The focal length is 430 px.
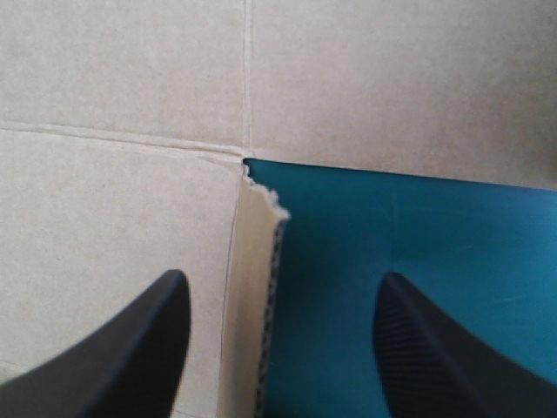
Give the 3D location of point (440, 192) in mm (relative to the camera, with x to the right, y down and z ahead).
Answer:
(52, 1, 139)

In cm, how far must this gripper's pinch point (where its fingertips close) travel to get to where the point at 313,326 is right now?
4.7

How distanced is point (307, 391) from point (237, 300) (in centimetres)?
4.6

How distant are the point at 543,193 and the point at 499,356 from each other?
7.0 centimetres

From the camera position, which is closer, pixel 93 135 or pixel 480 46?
pixel 480 46

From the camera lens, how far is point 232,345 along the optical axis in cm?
17.4

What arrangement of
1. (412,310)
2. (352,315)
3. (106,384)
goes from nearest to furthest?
(106,384) < (412,310) < (352,315)

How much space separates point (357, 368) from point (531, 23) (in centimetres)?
12.7

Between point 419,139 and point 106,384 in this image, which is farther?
point 419,139

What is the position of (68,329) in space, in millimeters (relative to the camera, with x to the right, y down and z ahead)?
(-96, 65, 199)

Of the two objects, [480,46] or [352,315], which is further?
[352,315]

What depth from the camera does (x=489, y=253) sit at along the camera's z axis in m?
0.138

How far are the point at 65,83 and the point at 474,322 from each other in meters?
0.175

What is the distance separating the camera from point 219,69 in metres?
0.152

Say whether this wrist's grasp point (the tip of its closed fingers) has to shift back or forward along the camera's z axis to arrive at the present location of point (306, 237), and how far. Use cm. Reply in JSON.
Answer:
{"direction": "forward", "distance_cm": 3.3}

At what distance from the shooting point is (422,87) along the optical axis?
133mm

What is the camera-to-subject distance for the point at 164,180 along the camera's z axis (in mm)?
167

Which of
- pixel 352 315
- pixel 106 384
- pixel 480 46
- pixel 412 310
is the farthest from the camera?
pixel 352 315

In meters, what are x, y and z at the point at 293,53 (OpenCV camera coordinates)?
(0.005, -0.045, 0.142)

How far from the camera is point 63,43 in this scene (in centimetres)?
16.8

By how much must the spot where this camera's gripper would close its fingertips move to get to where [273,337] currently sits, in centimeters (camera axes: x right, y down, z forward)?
(-0.3, 2.6, 4.6)

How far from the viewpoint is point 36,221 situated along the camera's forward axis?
192 mm

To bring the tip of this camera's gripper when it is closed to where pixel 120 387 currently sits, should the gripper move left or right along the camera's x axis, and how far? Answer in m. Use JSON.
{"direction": "left", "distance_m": 0.028}

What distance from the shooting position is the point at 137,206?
0.173m

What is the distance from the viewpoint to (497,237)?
5.38 inches

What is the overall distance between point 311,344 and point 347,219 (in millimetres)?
52

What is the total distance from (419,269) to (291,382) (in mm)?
70
